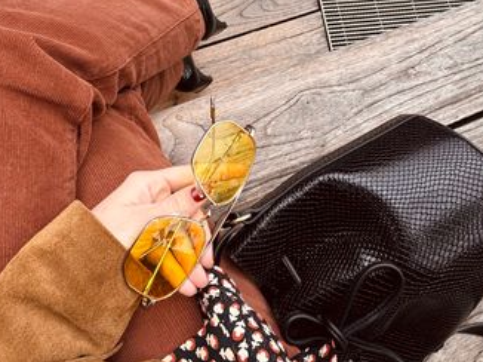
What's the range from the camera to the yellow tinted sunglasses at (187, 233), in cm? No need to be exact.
Roughly 55 cm.
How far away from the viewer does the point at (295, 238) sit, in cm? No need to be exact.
The camera is 57 cm from the point at (295, 238).
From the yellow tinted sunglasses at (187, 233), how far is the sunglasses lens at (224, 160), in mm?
Somewhere around 60 mm.
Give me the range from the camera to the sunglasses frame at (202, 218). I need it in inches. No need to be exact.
Approximately 22 in.
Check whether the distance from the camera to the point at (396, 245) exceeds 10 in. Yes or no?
Yes.
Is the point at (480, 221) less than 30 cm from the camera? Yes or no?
No.
